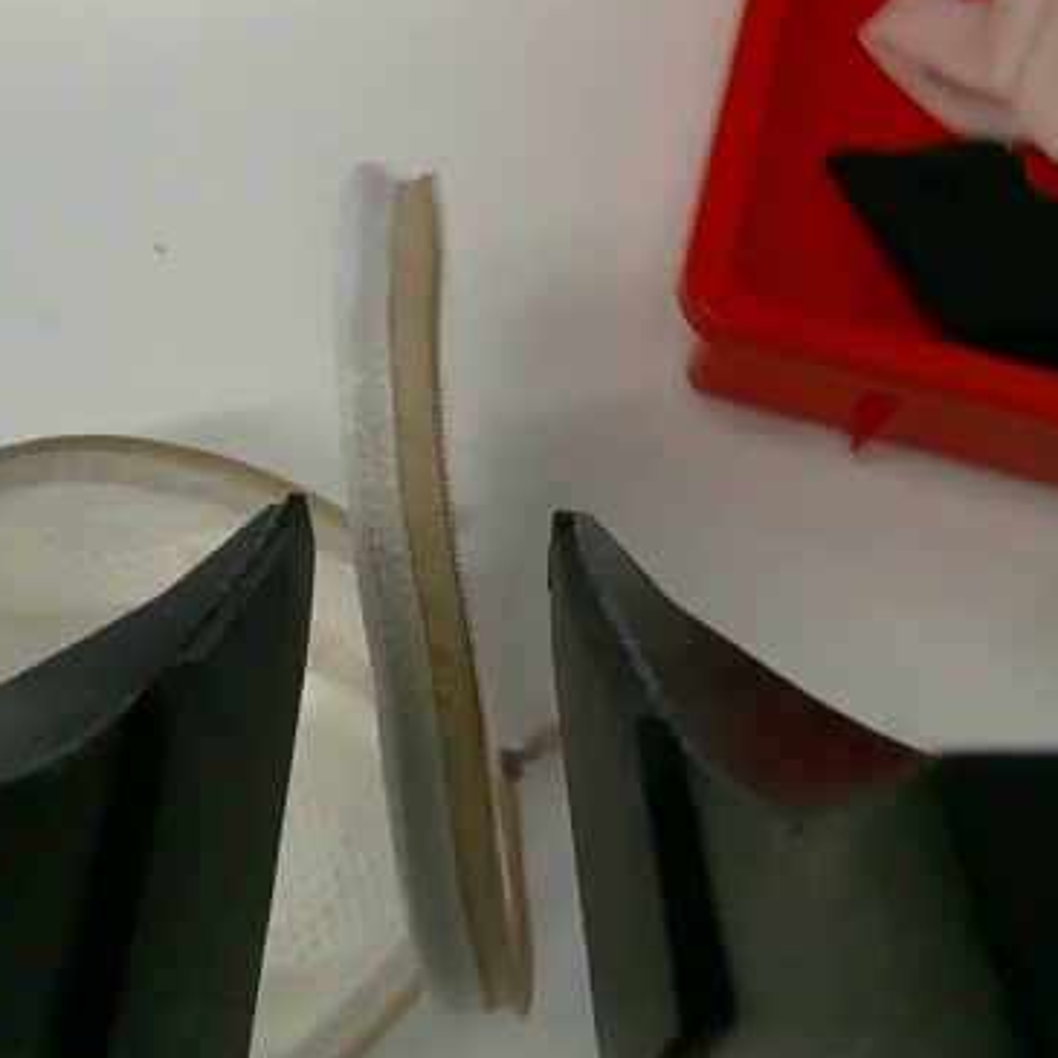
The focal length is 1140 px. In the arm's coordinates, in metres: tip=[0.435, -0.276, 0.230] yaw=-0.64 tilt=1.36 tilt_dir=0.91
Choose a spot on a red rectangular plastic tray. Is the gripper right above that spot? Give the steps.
Red rectangular plastic tray: pixel (746, 157)
Where the gripper would land: (428, 535)
Offset right in the picture ≈ 0.100 m
Offset up in the picture ≈ 0.169 m
Picture right, in the arm's axes = (cos(yaw), sin(yaw)) = (cos(-0.64), sin(-0.64)) = (0.802, -0.597)
Picture up, in the arm's axes = (-sin(yaw), cos(yaw)) = (0.597, 0.802)
Move = offset right · picture right + offset up · picture up = 0.100 · (0.802, -0.597) + 0.169 · (0.597, 0.802) = (0.181, 0.076) m
Target = tip + move = (0.435, -0.276) + (0.181, 0.076) = (0.616, -0.200) m
Distance to move = √(0.181² + 0.076²) = 0.196 m
Lined up (within 0.02 m)? 0.196 ≥ 0.02, so no
